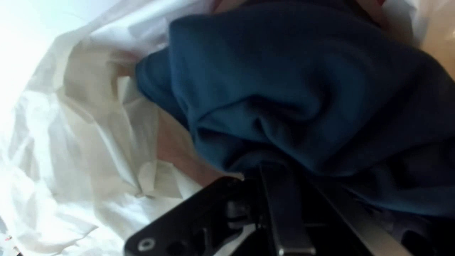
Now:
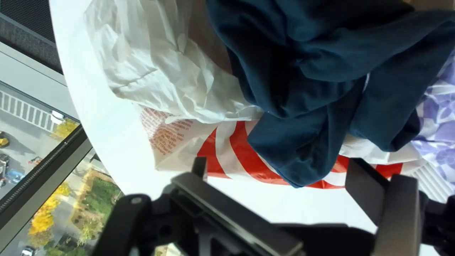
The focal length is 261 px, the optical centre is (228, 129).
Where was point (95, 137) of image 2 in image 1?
out of view
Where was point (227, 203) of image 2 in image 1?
on the gripper
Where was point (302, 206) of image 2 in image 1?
out of view
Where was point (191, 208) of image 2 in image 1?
on the gripper
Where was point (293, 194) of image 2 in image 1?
out of view
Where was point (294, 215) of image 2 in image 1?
out of view
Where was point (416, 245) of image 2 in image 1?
on the gripper
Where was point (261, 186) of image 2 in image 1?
out of view
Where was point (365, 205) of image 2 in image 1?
on the gripper
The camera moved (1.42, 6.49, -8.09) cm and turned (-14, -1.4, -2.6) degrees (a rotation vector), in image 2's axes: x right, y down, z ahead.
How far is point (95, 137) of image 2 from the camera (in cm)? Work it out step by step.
Match in image 1: out of view, so can't triangulate
Depth ≈ 38.5 cm
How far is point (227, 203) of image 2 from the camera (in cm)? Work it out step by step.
Match in image 1: it moves with the camera, so can't triangulate
Depth ≈ 9.6 cm
